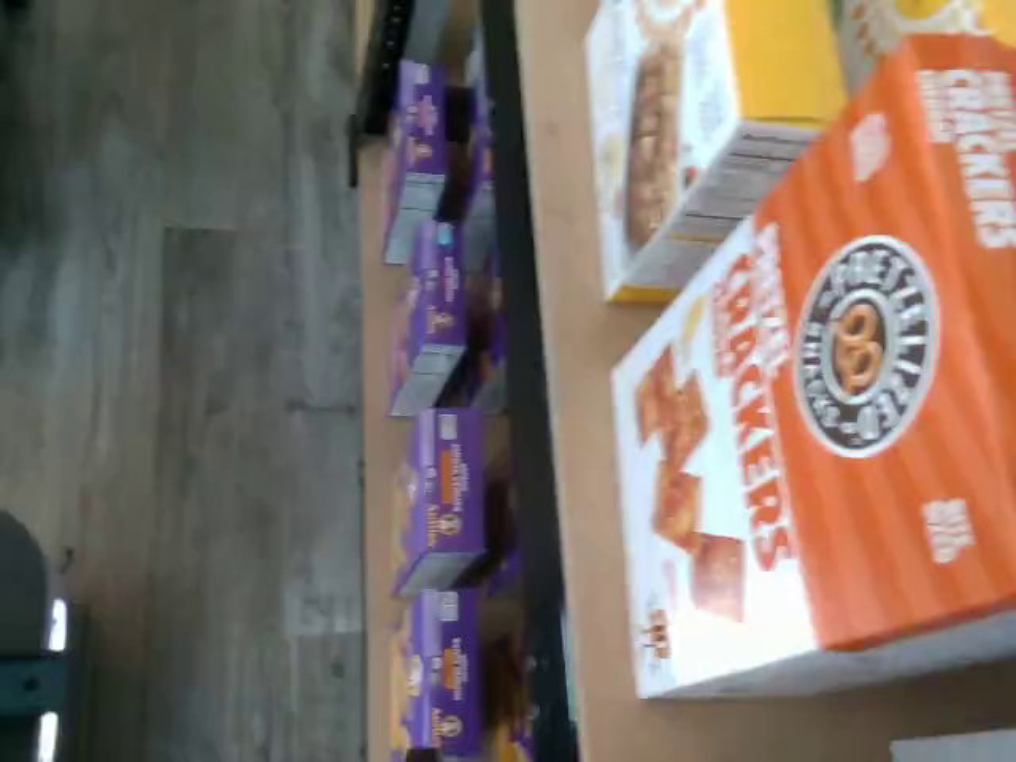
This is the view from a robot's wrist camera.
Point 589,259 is 0 mm above the shelf.
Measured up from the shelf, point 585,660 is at 0 mm.
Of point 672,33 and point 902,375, point 672,33 is lower.
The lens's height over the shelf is 369 mm.
